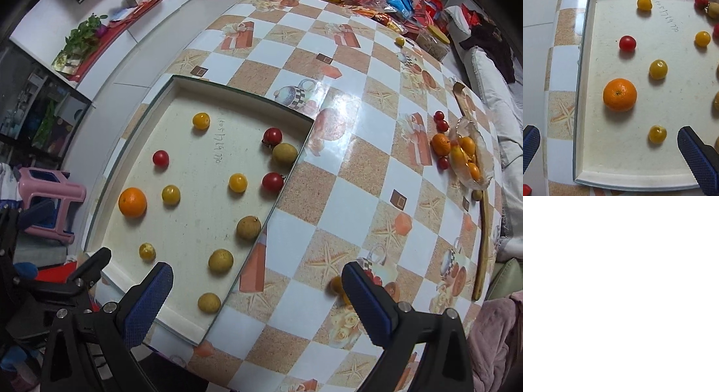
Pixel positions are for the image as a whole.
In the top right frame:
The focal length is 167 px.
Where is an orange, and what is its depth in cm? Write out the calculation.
Pixel: (619, 95)
Edge pixels: (602, 95), (637, 95)
Apparent size = 637 - 602 = 35 px
Actual size ≈ 3.9 cm
Depth = focal length * actual size / apparent size = 167 * 3.9 / 35 = 18.6 cm
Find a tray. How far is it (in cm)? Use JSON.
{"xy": [583, 62], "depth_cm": 20.4}
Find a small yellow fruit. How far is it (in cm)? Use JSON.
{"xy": [657, 134], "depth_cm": 17.8}
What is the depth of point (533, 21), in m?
0.943
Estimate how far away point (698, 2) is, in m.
0.209
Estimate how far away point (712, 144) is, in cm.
18.2
